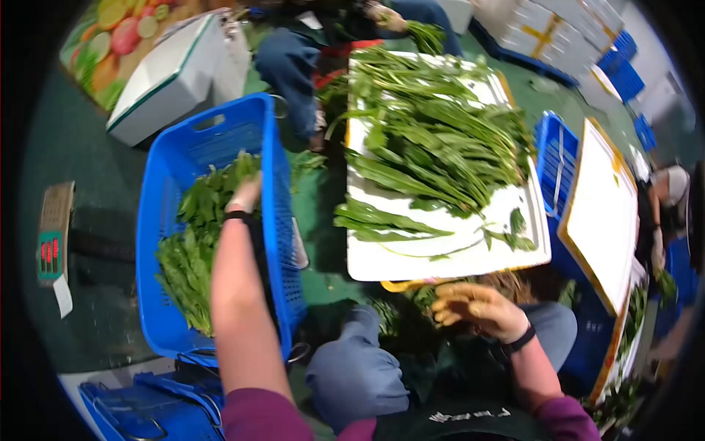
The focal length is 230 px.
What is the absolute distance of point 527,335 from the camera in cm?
25.7

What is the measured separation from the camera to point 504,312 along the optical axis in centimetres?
26.1

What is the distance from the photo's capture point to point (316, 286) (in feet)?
2.310

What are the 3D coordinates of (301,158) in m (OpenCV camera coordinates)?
(-0.232, -0.221, 0.819)

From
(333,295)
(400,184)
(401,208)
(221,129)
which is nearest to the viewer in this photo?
(400,184)

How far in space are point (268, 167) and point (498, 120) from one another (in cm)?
52.8

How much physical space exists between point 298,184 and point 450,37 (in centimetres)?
82.4

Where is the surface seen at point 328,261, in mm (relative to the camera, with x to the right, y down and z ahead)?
(-113, 147, 729)

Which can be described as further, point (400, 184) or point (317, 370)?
point (400, 184)

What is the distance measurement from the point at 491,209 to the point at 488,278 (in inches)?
12.14

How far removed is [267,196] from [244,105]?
0.291 m

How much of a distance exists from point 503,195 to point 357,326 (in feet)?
1.394

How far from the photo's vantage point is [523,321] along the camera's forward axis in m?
0.258

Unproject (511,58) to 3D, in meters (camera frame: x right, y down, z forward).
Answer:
(1.075, -1.141, 1.051)

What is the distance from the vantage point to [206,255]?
435 millimetres

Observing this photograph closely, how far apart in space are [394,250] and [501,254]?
0.767 feet

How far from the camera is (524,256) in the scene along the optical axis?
392 millimetres

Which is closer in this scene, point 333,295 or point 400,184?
point 400,184

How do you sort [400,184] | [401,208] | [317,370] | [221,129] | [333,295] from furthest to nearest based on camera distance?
1. [333,295]
2. [221,129]
3. [401,208]
4. [400,184]
5. [317,370]

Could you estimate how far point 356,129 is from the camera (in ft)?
1.462

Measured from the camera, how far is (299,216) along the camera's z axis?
0.772 metres

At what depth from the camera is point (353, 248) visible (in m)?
0.385
